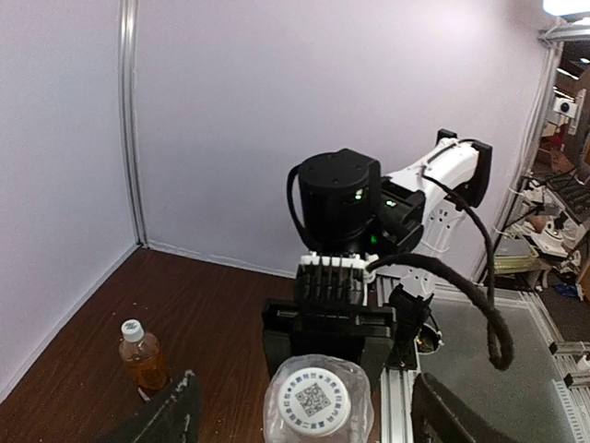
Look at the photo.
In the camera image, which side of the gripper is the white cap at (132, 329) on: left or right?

left

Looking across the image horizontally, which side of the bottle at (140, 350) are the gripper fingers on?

right

